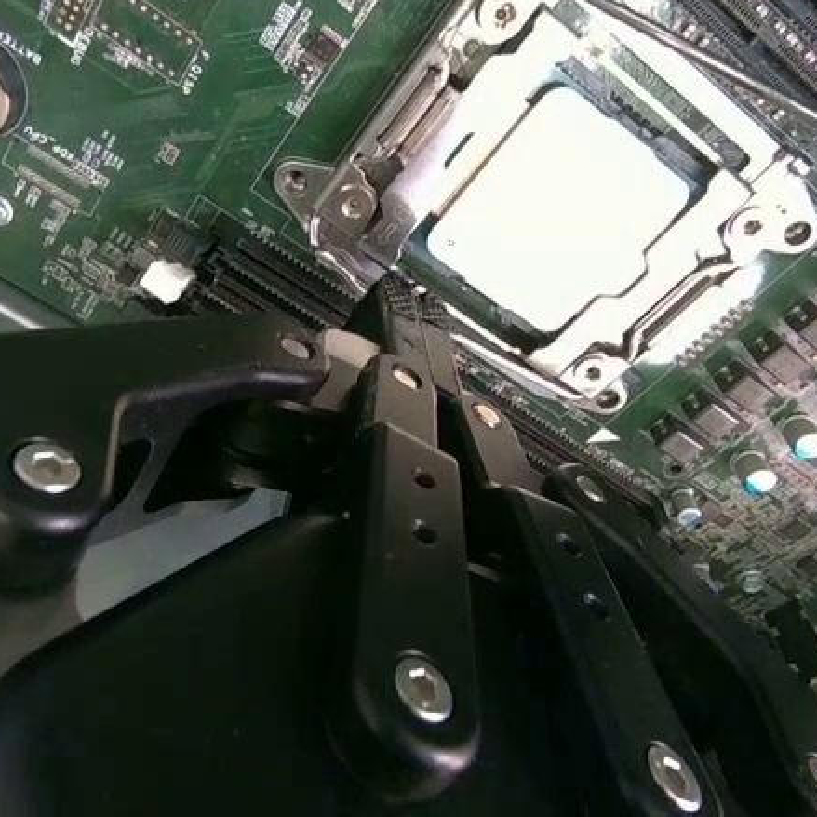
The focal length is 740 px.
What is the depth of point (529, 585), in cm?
8.6
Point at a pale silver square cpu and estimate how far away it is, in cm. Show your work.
Position in the image: (561, 207)
Edges: (495, 301), (632, 134)
Size in the image = sqrt((632 - 495)^2 + (301 - 134)^2) = 216 px
Real size ≈ 4.3 cm
Distance = focal length * real size / size in the image = 740 * 4.3 / 216 = 14.7 cm
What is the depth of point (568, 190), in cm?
14.9
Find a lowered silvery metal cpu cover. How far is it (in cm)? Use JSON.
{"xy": [696, 101], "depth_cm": 14.4}
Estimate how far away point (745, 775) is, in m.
0.080
